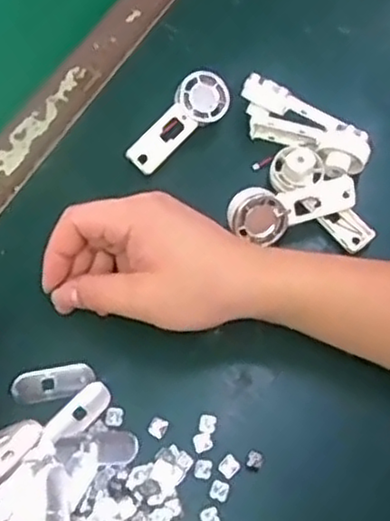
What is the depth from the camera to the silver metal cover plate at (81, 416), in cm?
42.1
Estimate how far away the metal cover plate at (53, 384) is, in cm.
43.4
